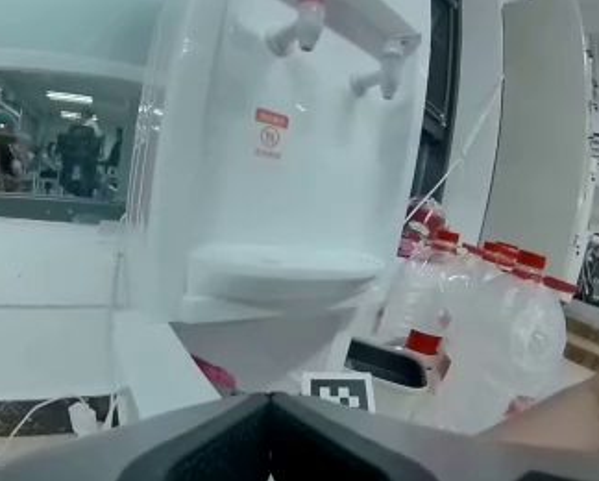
* **farther target (the dispenser at pixel (285, 106), pixel (453, 176)):** pixel (453, 176)
* **farther target (pixel (74, 382), pixel (215, 172)):** pixel (74, 382)
* **farther target (pixel (442, 308), pixel (187, 145)):** pixel (442, 308)
* **farther target (pixel (104, 45), pixel (189, 191)):** pixel (104, 45)
